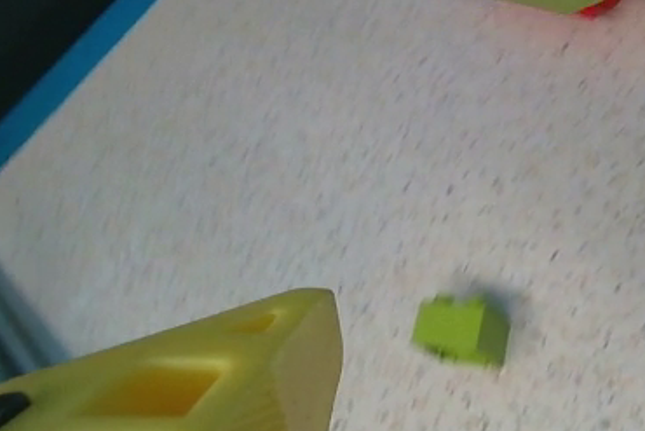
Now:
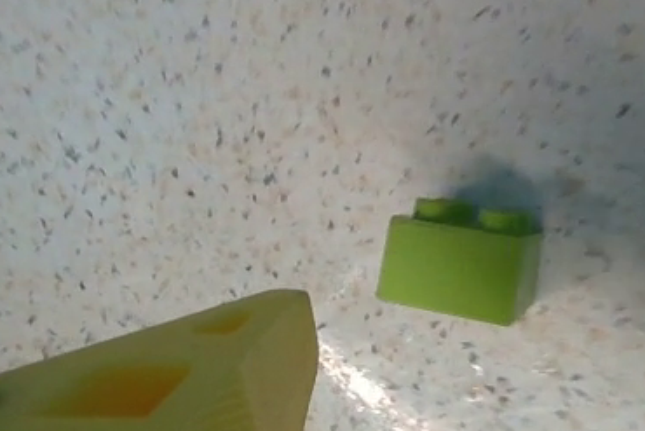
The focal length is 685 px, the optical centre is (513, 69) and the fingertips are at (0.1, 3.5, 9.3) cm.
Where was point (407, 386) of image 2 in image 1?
[429, 427]
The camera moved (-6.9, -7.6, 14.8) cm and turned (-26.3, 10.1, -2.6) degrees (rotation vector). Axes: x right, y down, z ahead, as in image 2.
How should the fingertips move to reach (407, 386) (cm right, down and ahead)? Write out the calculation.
In image 1: (429, 427)
Lens distortion: small
With the camera's turn undone = (429, 427) rotated by (26.3, -10.1, 2.6) degrees = (310, 84)
Disparity in y = 84 − 386 = -302 px
Pixels from centre = 84 − 69 = 15 px
Depth = (focal length × move down − pixels from centre × move ahead) / disparity = (685 × (-7.6) − 15 × 14.8) / (-302) = (-5206 − 222) / (-302) = -5428 / (-302) = 18.0 cm
Right of the camera = (x − centre x) × depth / focal length = (407 − 513) × 18.0 / 685 = -2.8 cm
Down from the camera = (y − centre y) × depth / focal length = (386 − 69) × 18.0 / 685 = 8.3 cm
Offset = (right, down, depth) − fingertips = (-2.8, 8.3, 18.0) − (0.1, 3.5, 9.3) = (-2.9, 4.8, 8.7) cm
Between the fingers? no
